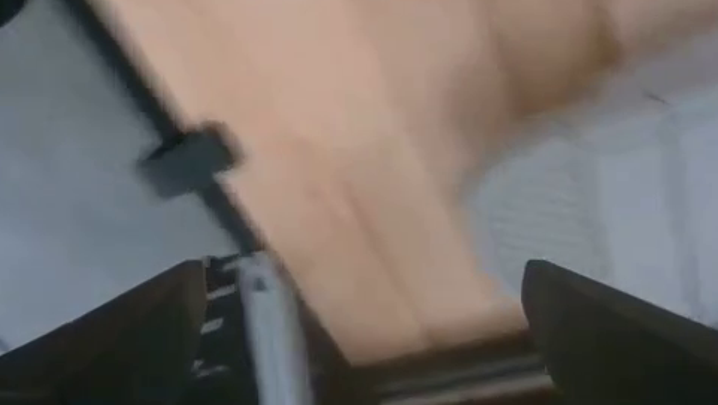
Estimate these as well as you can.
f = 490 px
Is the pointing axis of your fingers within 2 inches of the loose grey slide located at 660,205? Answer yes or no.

no

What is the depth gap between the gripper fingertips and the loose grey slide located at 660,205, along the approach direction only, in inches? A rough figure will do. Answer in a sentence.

In the pointing direction, the distance still to close between the jaws and the loose grey slide located at 660,205 is 2 inches.

